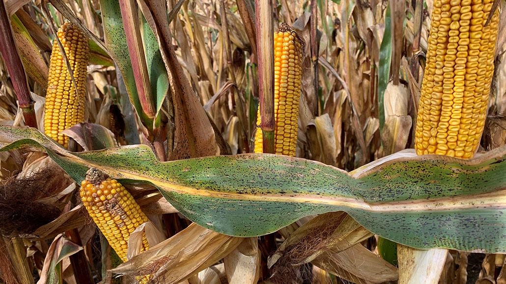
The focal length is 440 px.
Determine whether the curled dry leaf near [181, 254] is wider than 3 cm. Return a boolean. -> true
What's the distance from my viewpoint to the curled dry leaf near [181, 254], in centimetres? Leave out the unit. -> 47.6
